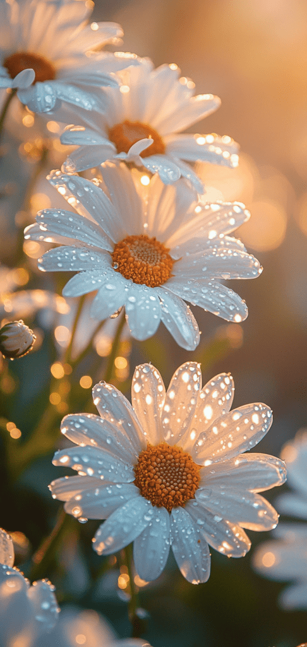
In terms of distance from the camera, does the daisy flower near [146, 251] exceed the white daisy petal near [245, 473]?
Yes.
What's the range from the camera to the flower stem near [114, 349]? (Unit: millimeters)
152mm.
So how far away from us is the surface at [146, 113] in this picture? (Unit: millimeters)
171mm.
